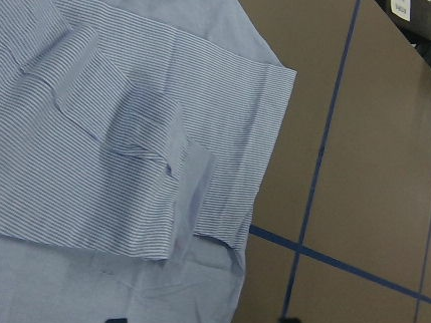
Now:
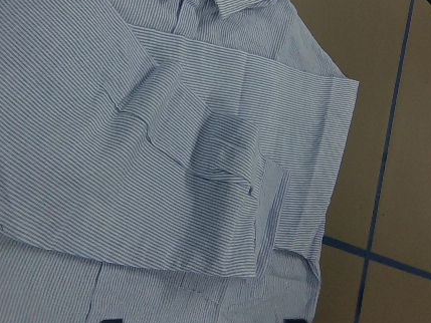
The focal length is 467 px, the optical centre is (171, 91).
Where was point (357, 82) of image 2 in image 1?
[294, 72]
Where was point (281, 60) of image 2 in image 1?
[214, 41]
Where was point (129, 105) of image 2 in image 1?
[35, 68]
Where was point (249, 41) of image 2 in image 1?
[180, 17]
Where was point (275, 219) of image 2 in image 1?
[197, 203]
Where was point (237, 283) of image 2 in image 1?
[154, 267]
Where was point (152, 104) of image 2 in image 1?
[63, 70]
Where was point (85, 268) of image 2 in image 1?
out of view
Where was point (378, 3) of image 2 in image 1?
out of view
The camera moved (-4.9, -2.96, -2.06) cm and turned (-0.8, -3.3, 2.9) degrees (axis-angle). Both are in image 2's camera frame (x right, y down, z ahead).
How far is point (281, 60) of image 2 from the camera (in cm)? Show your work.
In image 1: (214, 41)
Lens distortion: small
Corrected for the turn = (214, 41) rotated by (0.8, 3.3, -2.9) degrees = (239, 31)
Disparity in x = 239 − 281 = -42 px
Pixels from centre = 239 − 171 = 68 px
Depth = (focal length × move right − pixels from centre × move ahead) / disparity = (467 × (-4.9) − 68 × (-2.06)) / (-42) = (-2288.3 − (-140.08)) / (-42) = -2148.22 / (-42) = 51.1 cm
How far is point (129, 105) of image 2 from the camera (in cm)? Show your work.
In image 1: (35, 68)
Lens distortion: small
Corrected for the turn = (35, 68) rotated by (0.8, 3.3, -2.9) degrees = (63, 68)
Disparity in x = 63 − 129 = -66 px
Pixels from centre = 63 − 171 = -108 px
Depth = (focal length × move right − pixels from centre × move ahead) / disparity = (467 × (-4.9) − (-108) × (-2.06)) / (-66) = (-2288.3 − 222.48) / (-66) = -2510.78 / (-66) = 38.0 cm
